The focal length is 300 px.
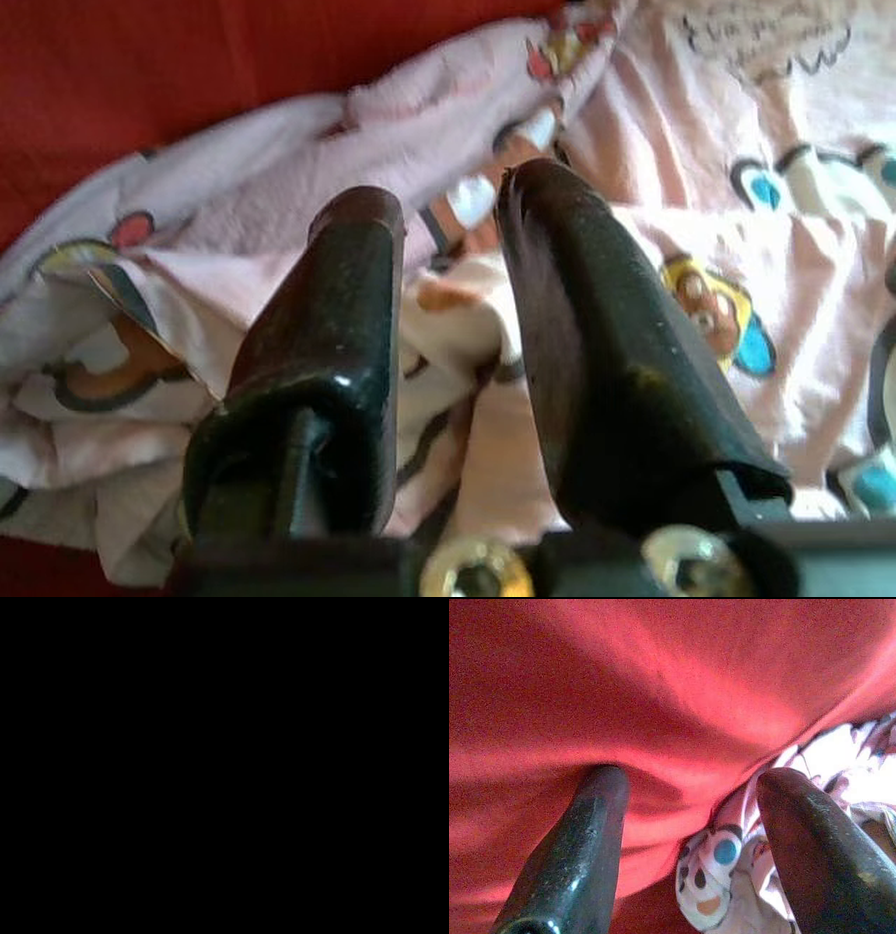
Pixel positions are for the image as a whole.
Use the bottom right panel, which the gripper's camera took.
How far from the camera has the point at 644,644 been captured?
0.227 feet

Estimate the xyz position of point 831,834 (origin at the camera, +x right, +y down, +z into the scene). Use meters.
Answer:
(0.035, 0.015, 0.063)

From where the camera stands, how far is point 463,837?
0.093m

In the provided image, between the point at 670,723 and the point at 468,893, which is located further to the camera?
the point at 468,893

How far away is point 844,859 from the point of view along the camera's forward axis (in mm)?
59

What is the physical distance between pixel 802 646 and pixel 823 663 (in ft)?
0.054

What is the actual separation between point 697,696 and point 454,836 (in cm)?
8.8

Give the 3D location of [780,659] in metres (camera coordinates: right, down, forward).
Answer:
(0.036, -0.035, 0.096)

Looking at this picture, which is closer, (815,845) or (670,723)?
(815,845)

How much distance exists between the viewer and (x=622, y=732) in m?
0.090

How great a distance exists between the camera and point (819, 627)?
91 mm

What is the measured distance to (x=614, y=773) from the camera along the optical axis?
0.096 meters

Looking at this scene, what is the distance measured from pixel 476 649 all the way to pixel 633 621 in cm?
3.3

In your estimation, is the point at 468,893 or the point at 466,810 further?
the point at 468,893

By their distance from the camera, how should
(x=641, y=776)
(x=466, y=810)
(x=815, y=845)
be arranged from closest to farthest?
(x=815, y=845)
(x=466, y=810)
(x=641, y=776)

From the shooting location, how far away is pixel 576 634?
61 mm

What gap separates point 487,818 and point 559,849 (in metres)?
0.048

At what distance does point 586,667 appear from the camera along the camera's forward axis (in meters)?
0.068

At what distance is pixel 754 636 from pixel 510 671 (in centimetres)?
6.5

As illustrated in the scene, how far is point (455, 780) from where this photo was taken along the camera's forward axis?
7.5cm

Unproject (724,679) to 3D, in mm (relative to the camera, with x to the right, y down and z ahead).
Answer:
(16, -28, 91)

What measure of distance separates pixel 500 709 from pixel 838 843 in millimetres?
83

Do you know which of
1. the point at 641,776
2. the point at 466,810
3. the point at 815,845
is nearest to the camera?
the point at 815,845
